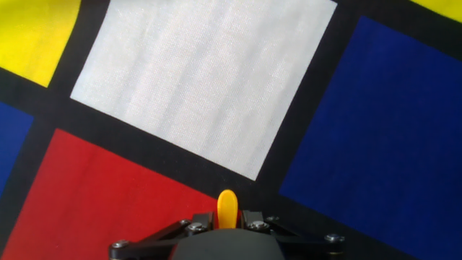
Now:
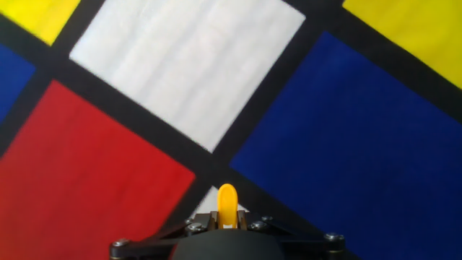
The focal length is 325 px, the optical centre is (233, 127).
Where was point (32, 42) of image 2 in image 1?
[25, 88]
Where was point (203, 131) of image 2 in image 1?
[242, 157]
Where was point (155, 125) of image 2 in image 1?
[184, 159]
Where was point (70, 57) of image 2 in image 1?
[72, 97]
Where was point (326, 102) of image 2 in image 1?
[379, 97]
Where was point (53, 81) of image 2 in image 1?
[57, 130]
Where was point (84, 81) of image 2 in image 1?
[93, 122]
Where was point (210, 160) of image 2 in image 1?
[255, 190]
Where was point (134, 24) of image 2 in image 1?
[140, 47]
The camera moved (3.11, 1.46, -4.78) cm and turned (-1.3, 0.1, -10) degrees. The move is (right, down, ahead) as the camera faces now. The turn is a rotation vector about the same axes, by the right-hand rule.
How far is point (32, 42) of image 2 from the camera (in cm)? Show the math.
Match in image 1: (25, 88)
Lens distortion: small
Without the rotation = (25, 88) rotated by (1.3, -0.1, 10) degrees = (34, 45)
Shift in y = 45 - 42 = 3 px, too small to triangulate
Depth by eye ≈ 31.5 cm
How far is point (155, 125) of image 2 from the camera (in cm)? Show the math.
Match in image 1: (184, 159)
Lens distortion: small
Without the rotation = (184, 159) rotated by (1.3, -0.1, 10) degrees = (179, 143)
Shift in x = 179 - 155 = 24 px
Pixels from centre = 179 - 233 = -54 px
Depth = (focal length · move right - pixels from centre · move ahead) / shift = (325 · 3.11 - (-54) · (-4.78)) / 24 = (1010.75 - 258.12) / 24 = 752.63 / 24 = 31.4 cm
